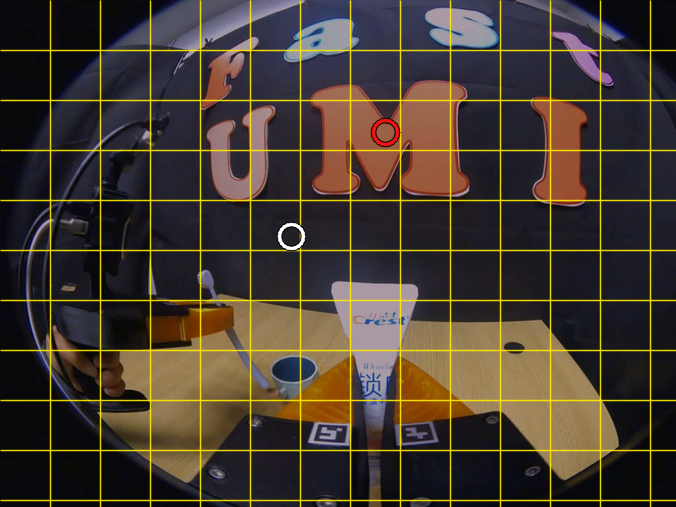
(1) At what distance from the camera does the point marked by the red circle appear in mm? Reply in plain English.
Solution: Its depth is about 480 millimetres.
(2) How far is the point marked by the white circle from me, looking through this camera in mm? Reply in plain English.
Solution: Close to 683 millimetres.
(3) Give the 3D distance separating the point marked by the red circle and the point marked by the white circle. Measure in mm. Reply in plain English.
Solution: Best guess: 399 millimetres.
